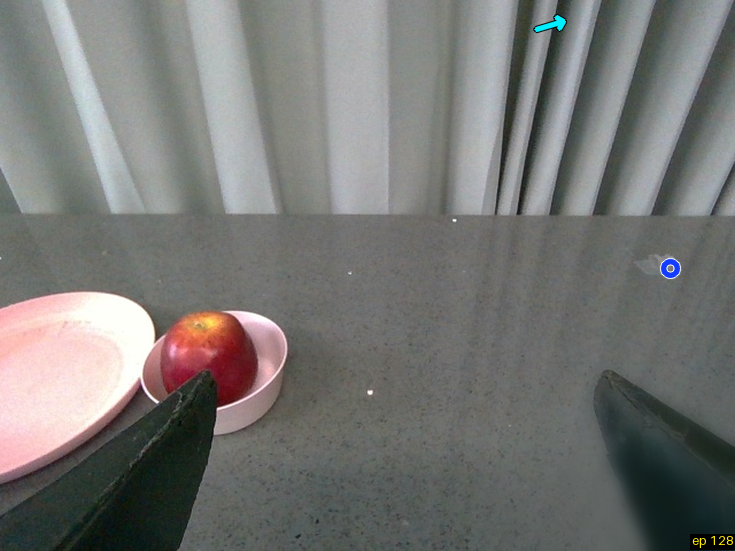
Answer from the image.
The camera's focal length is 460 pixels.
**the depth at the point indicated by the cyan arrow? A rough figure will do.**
0.55 m.

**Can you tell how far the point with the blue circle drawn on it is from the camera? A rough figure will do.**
0.59 m.

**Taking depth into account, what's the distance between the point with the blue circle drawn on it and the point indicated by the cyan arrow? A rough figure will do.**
0.34 m.

